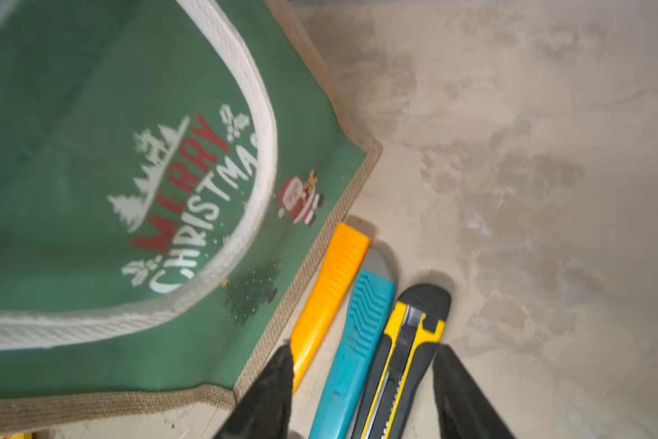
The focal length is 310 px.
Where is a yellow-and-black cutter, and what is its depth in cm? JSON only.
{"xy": [418, 318], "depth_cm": 22.4}
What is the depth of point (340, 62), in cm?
37.2
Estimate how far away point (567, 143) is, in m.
0.25
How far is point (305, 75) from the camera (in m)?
0.22
